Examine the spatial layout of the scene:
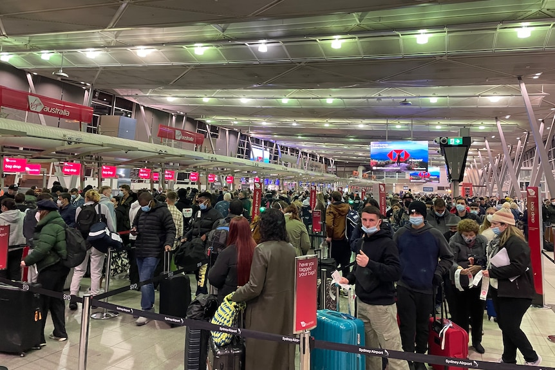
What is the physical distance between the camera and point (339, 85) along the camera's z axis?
14.6 meters

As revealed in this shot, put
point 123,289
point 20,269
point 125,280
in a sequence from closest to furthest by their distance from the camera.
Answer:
point 123,289 → point 20,269 → point 125,280

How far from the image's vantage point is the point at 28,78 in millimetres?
16016

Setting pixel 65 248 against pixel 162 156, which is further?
pixel 162 156

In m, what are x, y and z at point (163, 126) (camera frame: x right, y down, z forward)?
(-5.76, -2.97, 18.12)

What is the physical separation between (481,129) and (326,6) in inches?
793

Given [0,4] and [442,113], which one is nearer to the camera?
[0,4]

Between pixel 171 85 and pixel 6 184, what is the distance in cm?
823

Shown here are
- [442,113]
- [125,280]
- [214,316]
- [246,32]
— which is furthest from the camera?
[442,113]

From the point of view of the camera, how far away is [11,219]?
16.9 ft

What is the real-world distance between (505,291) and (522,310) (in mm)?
252

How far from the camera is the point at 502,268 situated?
11.7ft

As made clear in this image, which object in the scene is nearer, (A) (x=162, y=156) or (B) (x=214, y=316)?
(B) (x=214, y=316)

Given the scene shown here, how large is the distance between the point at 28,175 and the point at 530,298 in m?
19.5

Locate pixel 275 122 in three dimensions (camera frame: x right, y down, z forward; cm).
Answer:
(-16, -439, 2511)

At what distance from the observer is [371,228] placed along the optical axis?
10.5 feet

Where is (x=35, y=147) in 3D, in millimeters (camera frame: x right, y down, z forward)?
(-6244, -962, 9211)

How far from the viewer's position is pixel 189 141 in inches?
792

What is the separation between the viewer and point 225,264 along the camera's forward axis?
3.18 meters

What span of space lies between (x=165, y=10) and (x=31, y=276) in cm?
643

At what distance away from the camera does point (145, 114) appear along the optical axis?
22.7 m

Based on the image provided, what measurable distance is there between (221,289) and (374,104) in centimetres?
1656

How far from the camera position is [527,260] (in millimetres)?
3578
